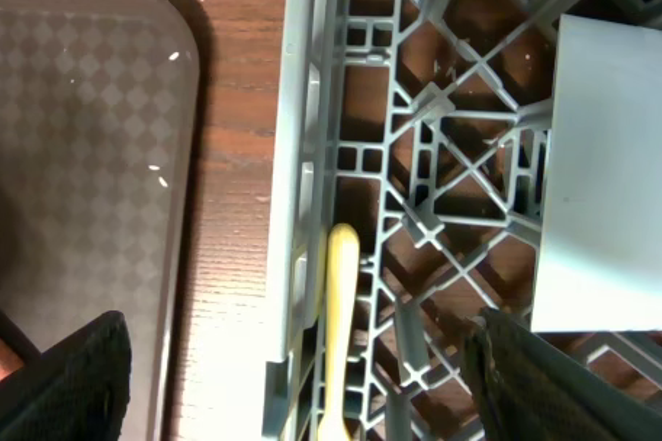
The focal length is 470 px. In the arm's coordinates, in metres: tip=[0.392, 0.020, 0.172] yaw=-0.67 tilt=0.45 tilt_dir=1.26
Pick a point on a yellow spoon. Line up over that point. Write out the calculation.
Yellow spoon: pixel (343, 238)
Spot straight below the gripper: (343, 244)
Error right in the picture ≈ 0.000 m
Error up in the picture ≈ 0.004 m
Picture right, in the arm's axes = (cos(yaw), sin(yaw)) = (cos(-0.67), sin(-0.67)) = (0.784, -0.621)
Picture up, in the arm's axes = (-sin(yaw), cos(yaw)) = (0.621, 0.784)
Move = error right * picture right + error up * picture up = 0.000 * (0.784, -0.621) + 0.004 * (0.621, 0.784) = (0.002, 0.003) m
New position = tip + move = (0.392, 0.020) + (0.002, 0.003) = (0.394, 0.023) m
Length of the move = sqrt(0.002^2 + 0.003^2) = 0.004 m
Already lined up (within 0.02 m)? 0.004 < 0.02, so yes
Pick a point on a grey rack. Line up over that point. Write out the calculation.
Grey rack: pixel (333, 44)
Spot straight below the gripper: (343, 244)
Error right in the picture ≈ -0.004 m
Error up in the picture ≈ 0.097 m
Picture right, in the arm's axes = (cos(yaw), sin(yaw)) = (cos(-0.67), sin(-0.67)) = (0.784, -0.621)
Picture up, in the arm's axes = (-sin(yaw), cos(yaw)) = (0.621, 0.784)
Move = error right * picture right + error up * picture up = -0.004 * (0.784, -0.621) + 0.097 * (0.621, 0.784) = (0.057, 0.079) m
New position = tip + move = (0.392, 0.020) + (0.057, 0.079) = (0.449, 0.099) m
Length of the move = sqrt(0.057^2 + 0.079^2) = 0.097 m
Already lined up (within 0.02 m)? 0.097 >= 0.02, so no
